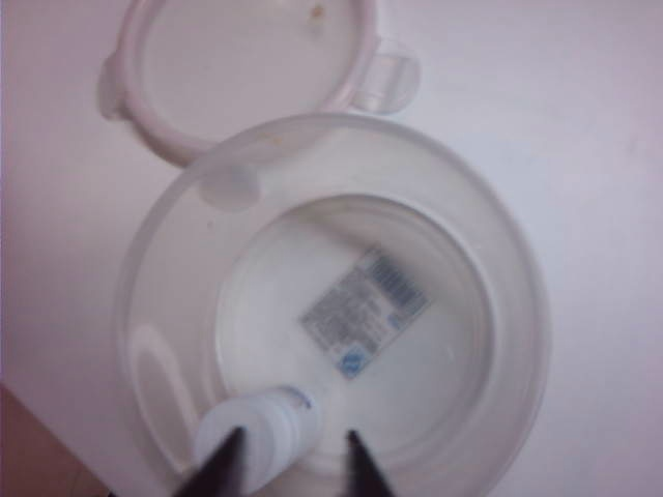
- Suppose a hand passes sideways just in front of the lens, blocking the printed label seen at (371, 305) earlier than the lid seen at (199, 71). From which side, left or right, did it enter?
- right
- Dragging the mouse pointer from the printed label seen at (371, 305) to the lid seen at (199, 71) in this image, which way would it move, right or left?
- left
